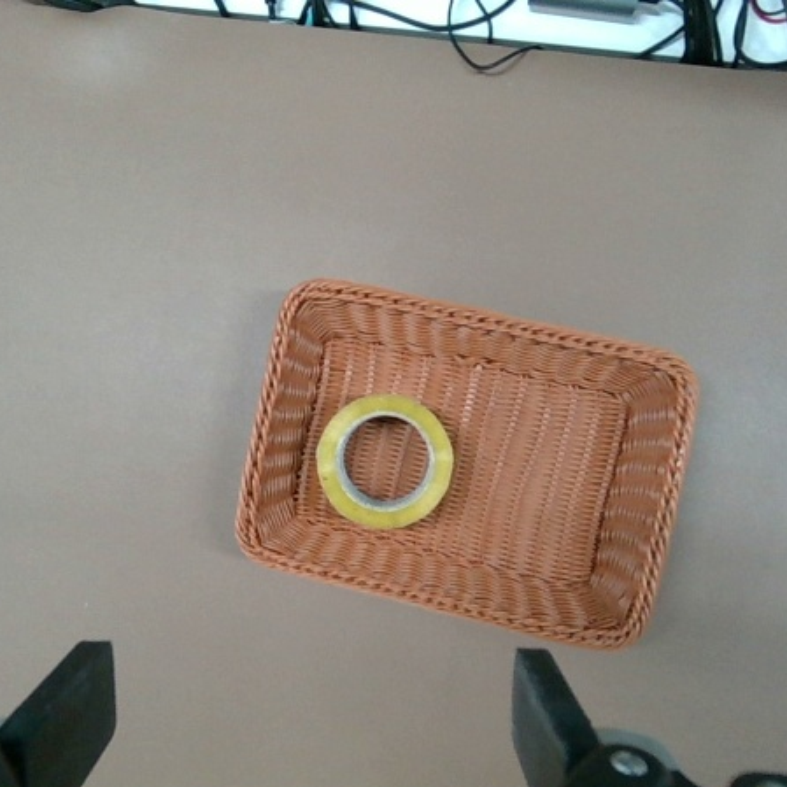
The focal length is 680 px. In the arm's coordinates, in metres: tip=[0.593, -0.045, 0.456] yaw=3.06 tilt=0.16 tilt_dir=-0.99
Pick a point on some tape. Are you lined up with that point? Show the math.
Tape: pixel (374, 512)
Going straight down, the gripper lands at: (398, 518)
Error right in the picture ≈ -0.021 m
Error up in the picture ≈ 0.006 m
Picture right, in the arm's axes = (cos(yaw), sin(yaw)) = (cos(3.06), sin(3.06)) = (-0.997, 0.082)
Picture up, in the arm's axes = (-sin(yaw), cos(yaw)) = (-0.082, -0.997)
Move = error right · picture right + error up · picture up = -0.021 · (-0.997, 0.082) + 0.006 · (-0.082, -0.997) = (0.020, -0.008) m
Target = tip + move = (0.593, -0.045) + (0.020, -0.008) = (0.613, -0.053) m
Length of the move = √(0.020² + (-0.008)²) = 0.022 m
Lined up (within 0.02 m)? 0.022 ≥ 0.02, so no
